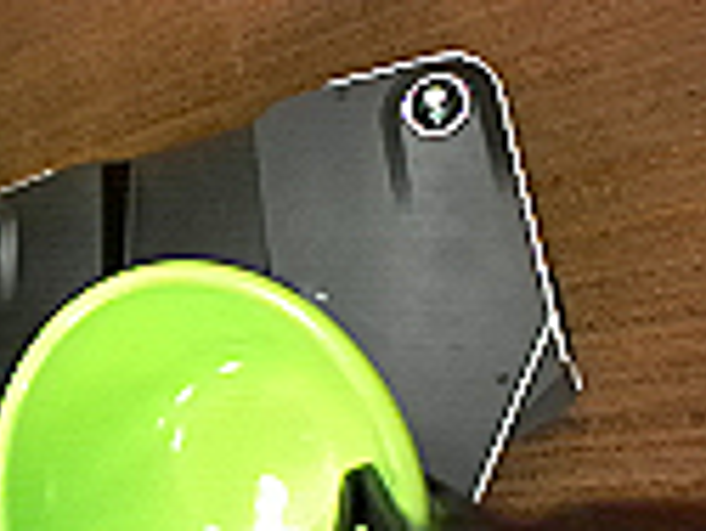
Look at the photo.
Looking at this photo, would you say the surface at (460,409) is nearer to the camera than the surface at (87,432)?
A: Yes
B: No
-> B: No
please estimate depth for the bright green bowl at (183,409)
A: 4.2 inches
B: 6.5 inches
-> B: 6.5 inches
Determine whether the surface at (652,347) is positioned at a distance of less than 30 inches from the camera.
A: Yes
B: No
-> A: Yes
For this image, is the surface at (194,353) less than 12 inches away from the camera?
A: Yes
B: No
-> A: Yes
